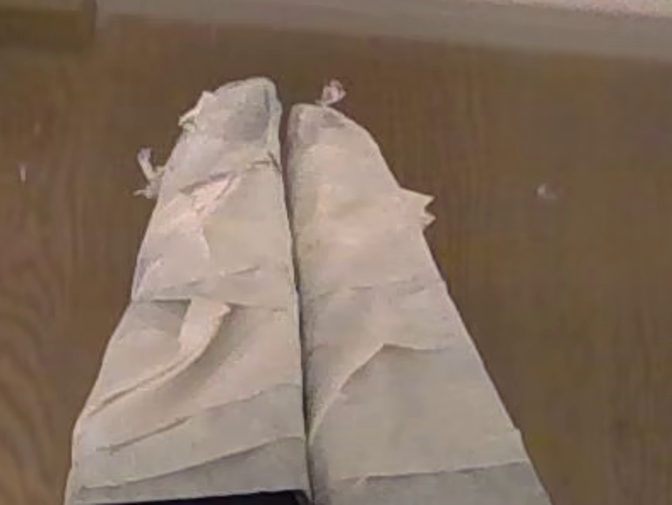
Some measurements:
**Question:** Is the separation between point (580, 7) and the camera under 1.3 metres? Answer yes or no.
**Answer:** yes

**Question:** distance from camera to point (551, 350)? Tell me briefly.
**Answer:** Along the camera's viewing axis, point (551, 350) is 0.727 metres out.

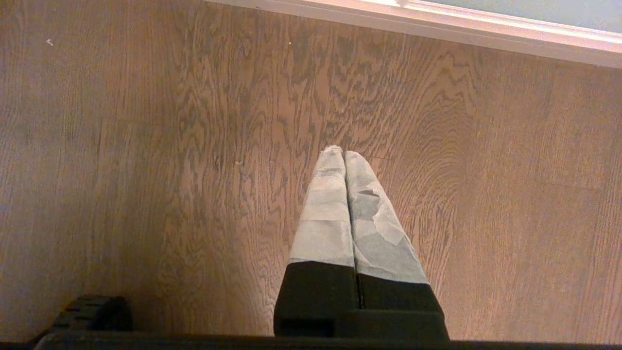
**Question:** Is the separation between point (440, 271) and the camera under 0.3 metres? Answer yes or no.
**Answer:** no

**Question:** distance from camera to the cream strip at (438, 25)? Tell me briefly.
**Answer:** Along the camera's viewing axis, the cream strip at (438, 25) is 0.479 metres out.

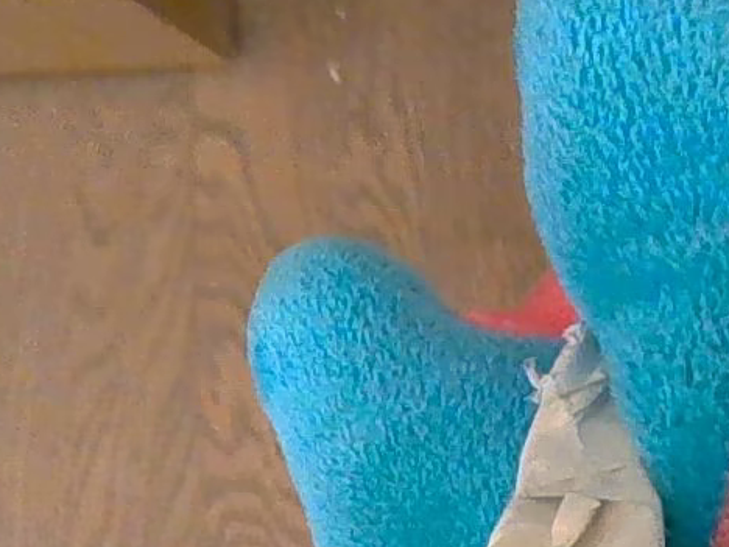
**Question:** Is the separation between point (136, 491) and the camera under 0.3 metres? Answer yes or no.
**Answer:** no

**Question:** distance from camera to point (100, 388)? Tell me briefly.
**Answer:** Along the camera's viewing axis, point (100, 388) is 0.608 metres out.

